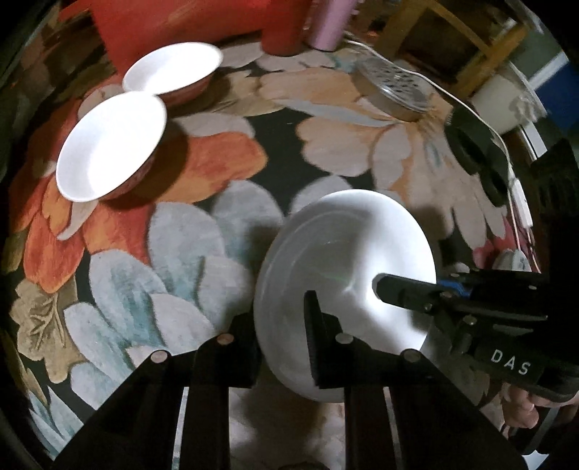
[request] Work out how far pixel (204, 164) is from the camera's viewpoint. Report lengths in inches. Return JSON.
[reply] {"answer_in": 7.4}
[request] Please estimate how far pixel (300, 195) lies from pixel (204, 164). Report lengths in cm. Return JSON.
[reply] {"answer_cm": 9.4}
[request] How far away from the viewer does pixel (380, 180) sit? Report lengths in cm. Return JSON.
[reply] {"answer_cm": 22.7}
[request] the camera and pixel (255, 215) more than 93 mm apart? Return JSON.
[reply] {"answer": true}
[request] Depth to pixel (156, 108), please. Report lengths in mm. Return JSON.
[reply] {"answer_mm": 138}
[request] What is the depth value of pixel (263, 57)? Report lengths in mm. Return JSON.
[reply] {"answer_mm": 246}
